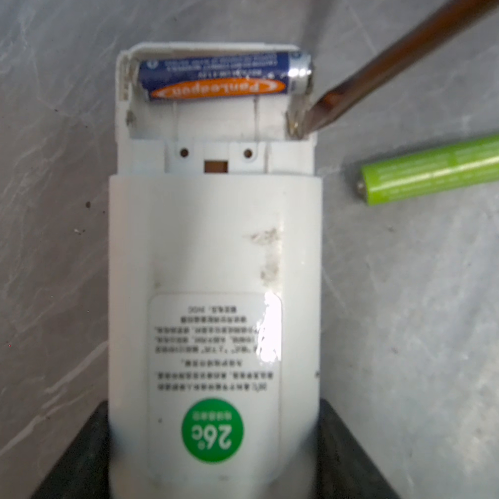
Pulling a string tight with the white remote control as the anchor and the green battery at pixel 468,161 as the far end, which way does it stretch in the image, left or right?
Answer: Right.
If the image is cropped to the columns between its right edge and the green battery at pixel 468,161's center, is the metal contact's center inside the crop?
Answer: No.
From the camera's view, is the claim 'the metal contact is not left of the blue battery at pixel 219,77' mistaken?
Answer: No.
